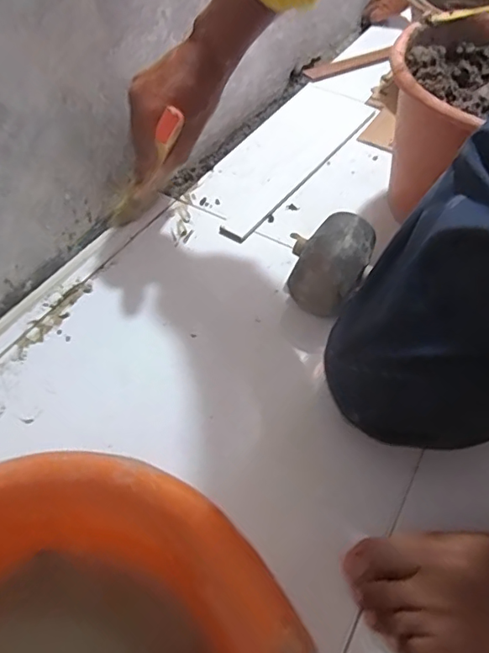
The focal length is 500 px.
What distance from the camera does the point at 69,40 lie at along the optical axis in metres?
0.473

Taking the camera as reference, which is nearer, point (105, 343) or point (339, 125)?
point (105, 343)

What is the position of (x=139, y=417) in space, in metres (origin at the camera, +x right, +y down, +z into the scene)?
(-0.100, 0.086, 0.478)

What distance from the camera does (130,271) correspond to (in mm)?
597

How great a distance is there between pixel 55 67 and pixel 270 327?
0.327 meters

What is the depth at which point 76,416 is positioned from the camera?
1.562 ft

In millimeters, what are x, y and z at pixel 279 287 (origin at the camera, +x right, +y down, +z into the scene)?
(41, -46, 591)

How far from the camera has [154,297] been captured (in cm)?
57.2

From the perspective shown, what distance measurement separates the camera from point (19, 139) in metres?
0.470

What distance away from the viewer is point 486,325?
0.353 m

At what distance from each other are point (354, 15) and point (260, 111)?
405 mm

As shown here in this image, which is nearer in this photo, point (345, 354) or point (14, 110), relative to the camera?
point (345, 354)

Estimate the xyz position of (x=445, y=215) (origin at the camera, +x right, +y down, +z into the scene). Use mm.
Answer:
(150, -83, 375)

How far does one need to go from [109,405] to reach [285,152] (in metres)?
0.482

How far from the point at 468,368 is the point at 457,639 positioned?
186 millimetres

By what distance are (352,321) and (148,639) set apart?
264 millimetres

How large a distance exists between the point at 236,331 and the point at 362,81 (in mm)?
638

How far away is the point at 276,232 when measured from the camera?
0.656 metres

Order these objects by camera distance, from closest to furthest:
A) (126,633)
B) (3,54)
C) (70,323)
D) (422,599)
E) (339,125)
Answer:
(126,633) → (422,599) → (3,54) → (70,323) → (339,125)

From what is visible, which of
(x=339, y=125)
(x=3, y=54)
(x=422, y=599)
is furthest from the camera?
(x=339, y=125)

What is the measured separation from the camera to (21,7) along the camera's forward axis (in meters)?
0.418

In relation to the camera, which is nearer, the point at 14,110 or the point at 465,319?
the point at 465,319

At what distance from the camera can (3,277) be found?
1.718 ft
